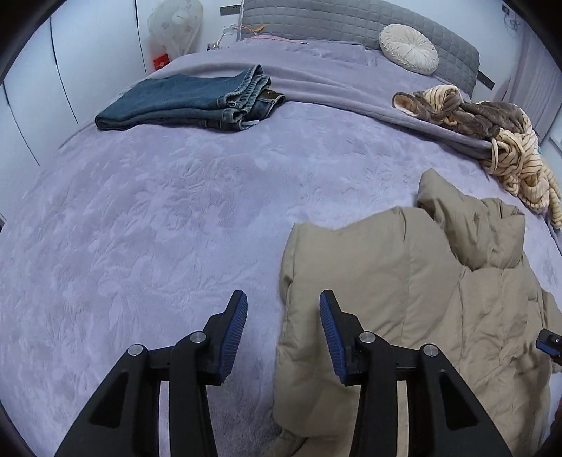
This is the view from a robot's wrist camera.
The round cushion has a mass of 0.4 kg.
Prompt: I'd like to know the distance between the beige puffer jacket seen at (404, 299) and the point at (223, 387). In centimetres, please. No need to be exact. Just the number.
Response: 16

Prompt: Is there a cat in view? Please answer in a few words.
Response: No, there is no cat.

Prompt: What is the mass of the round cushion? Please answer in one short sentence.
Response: The round cushion has a mass of 0.4 kg.

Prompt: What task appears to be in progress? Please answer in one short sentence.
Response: A beige garment appears to be being handled, possibly in order to fold it.

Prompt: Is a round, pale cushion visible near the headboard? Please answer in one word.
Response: Yes

